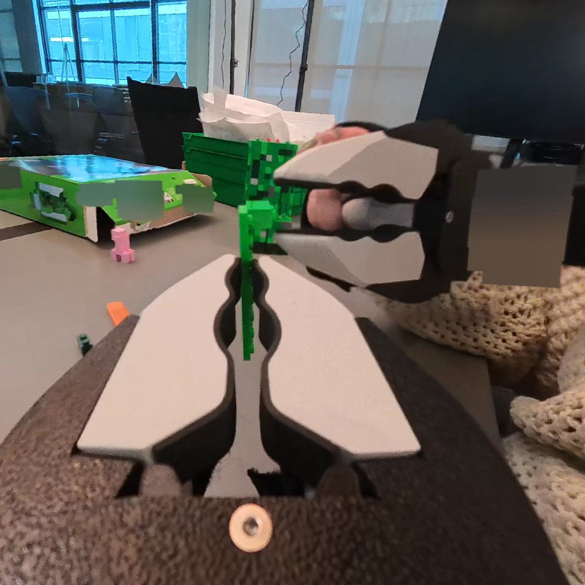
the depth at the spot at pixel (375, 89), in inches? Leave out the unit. 148.5
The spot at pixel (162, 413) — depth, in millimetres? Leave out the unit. 67
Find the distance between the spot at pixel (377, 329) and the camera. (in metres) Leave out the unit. 0.096
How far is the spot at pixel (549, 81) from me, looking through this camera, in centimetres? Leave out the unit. 227.7
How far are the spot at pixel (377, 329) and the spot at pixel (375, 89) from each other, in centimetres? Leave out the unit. 432.8
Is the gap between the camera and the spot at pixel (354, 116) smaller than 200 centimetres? No.
